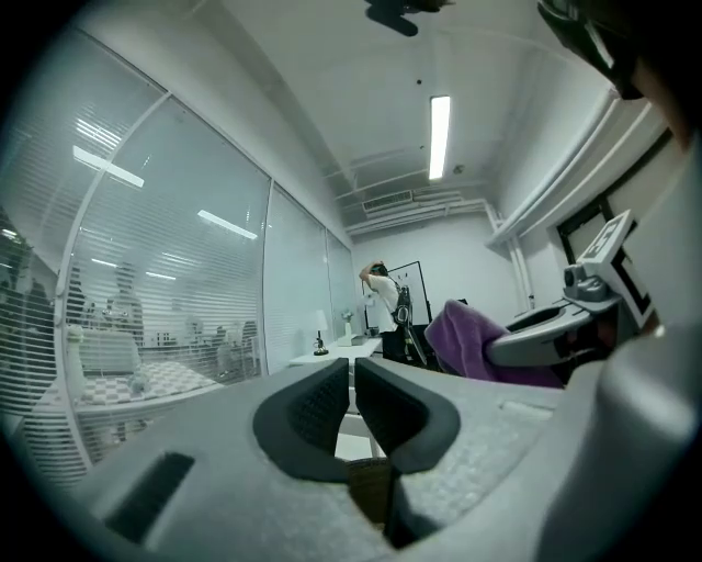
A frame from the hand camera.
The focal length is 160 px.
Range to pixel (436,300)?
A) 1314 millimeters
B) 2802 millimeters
B
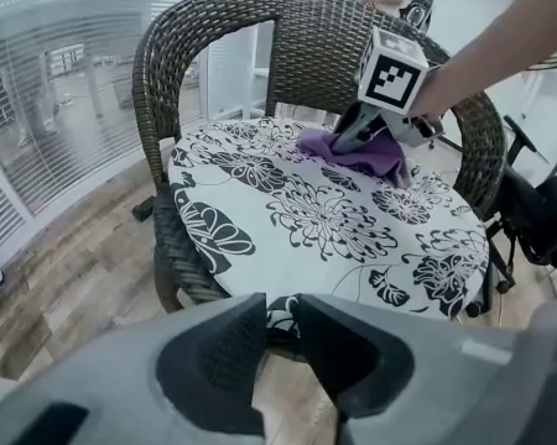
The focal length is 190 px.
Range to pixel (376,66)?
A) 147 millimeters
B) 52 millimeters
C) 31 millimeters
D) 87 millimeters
A
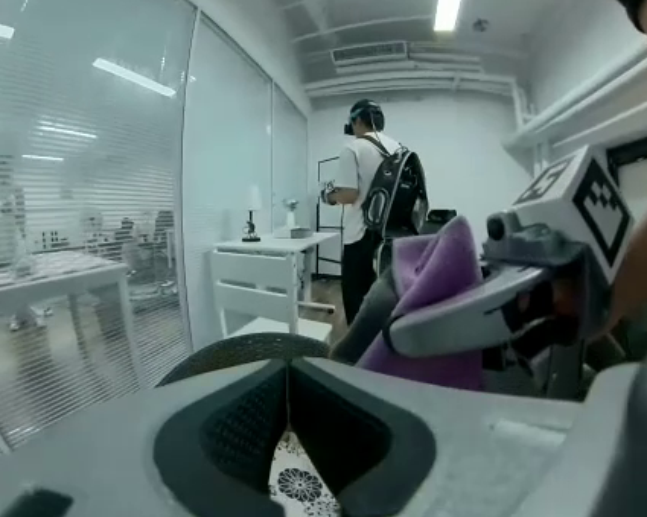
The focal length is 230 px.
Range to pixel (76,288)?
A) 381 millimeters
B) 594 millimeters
B
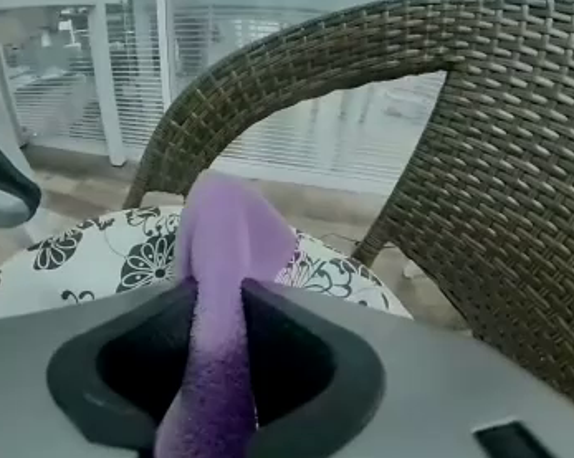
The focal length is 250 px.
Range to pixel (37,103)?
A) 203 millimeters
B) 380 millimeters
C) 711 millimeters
C
